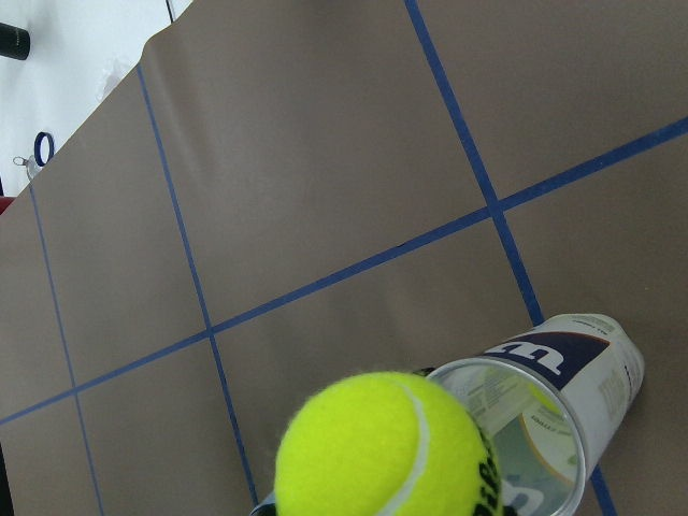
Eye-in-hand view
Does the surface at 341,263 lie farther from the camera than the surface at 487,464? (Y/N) Y
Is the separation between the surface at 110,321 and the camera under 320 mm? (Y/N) N
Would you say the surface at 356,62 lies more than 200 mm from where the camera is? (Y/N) Y
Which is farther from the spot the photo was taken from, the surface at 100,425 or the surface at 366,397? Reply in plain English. Probably the surface at 100,425.
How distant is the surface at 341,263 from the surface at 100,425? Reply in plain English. About 580 mm, straight-line.
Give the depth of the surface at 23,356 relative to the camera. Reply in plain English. It's 997 mm away.
